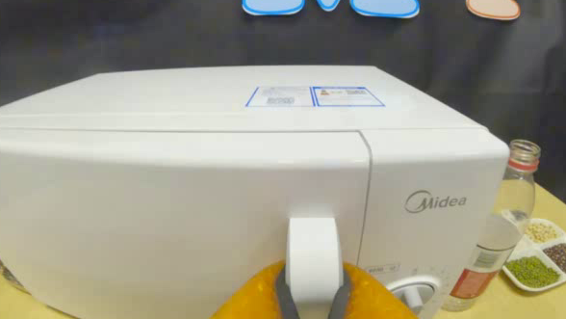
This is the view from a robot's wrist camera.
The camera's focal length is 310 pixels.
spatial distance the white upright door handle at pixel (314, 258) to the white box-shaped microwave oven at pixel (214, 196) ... 5.3 centimeters
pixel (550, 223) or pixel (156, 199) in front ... Pixel (156, 199)
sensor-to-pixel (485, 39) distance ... 52.7 centimeters
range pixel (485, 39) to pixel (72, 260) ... 79.1 centimeters
